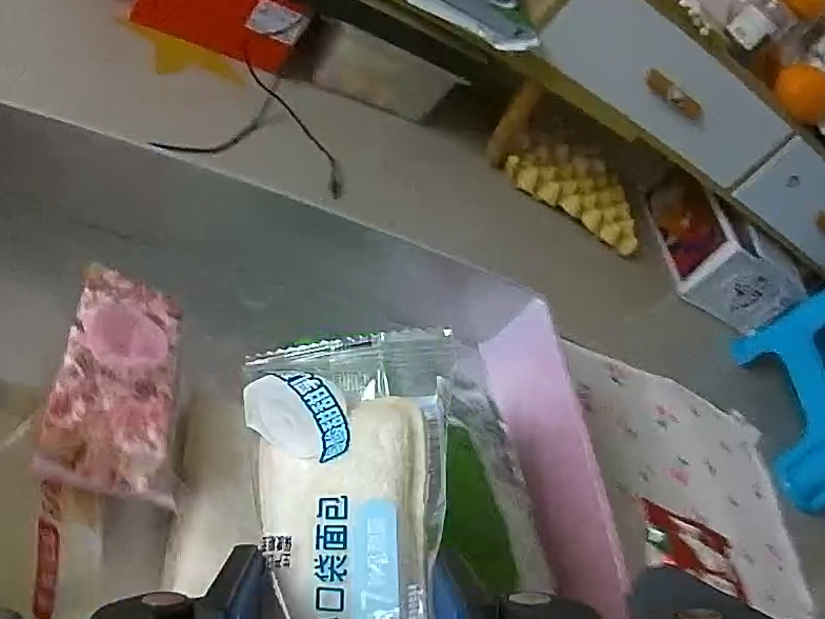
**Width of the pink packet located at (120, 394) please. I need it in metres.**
Around 0.034 metres across.

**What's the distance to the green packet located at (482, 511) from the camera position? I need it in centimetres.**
Looks like 21.8 centimetres.

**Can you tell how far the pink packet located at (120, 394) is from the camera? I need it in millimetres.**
207 millimetres.

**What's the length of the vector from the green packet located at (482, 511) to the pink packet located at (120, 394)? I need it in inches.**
About 4.2 inches apart.

